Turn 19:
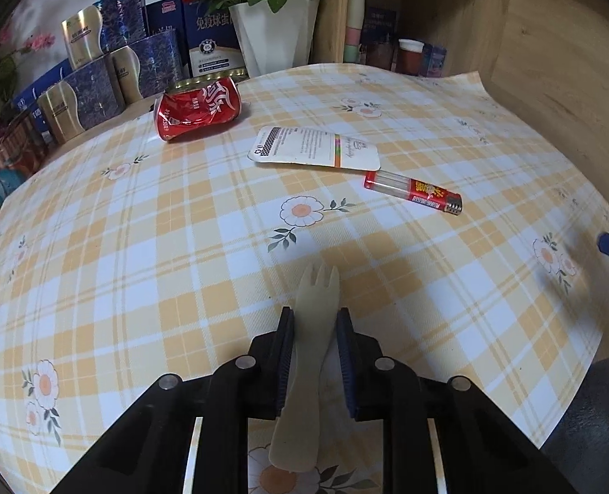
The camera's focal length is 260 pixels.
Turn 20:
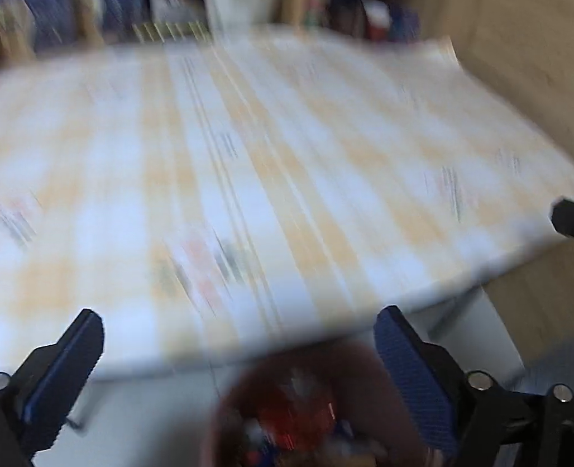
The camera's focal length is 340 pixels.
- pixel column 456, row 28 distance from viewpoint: 0.72 m.
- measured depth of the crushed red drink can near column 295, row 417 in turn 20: 0.40 m.
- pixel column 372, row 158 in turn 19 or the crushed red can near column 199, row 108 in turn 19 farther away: The crushed red can near column 199, row 108 in turn 19.
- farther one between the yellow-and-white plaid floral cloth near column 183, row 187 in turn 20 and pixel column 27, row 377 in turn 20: The yellow-and-white plaid floral cloth near column 183, row 187 in turn 20.
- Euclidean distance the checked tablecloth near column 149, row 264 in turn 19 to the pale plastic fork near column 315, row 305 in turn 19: 0.12 m.
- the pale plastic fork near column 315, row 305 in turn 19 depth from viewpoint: 0.13 m.
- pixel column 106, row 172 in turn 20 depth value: 0.29 m.
